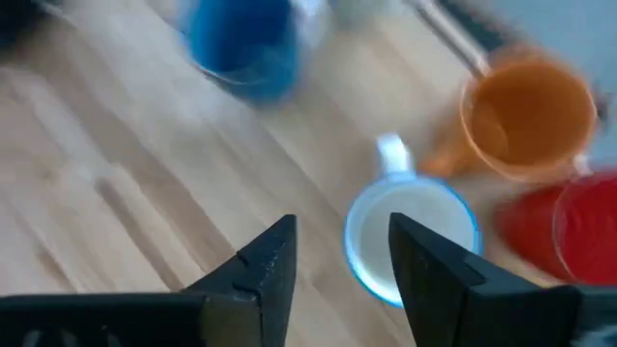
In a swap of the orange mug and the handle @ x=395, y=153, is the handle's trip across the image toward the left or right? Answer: right
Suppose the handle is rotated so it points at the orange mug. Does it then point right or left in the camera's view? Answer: right
